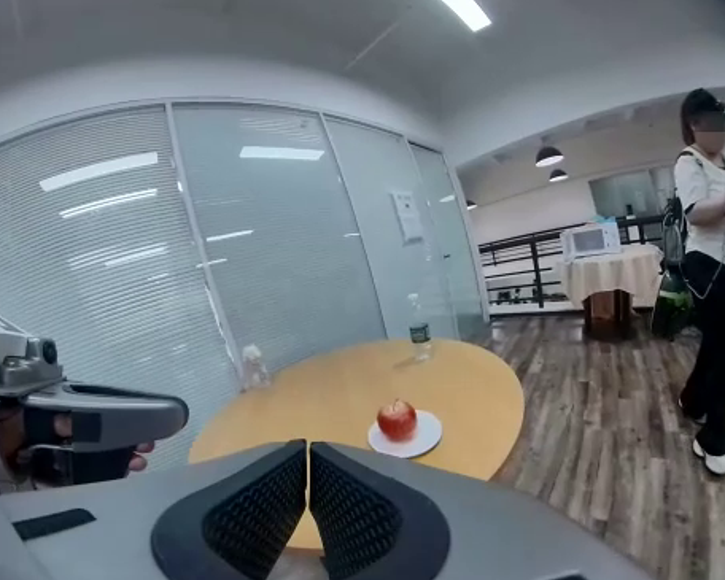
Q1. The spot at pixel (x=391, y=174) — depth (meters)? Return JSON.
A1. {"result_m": 2.16}

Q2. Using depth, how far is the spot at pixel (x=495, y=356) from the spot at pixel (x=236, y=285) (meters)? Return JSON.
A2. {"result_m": 1.13}

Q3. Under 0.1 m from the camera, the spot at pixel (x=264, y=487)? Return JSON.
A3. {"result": true}

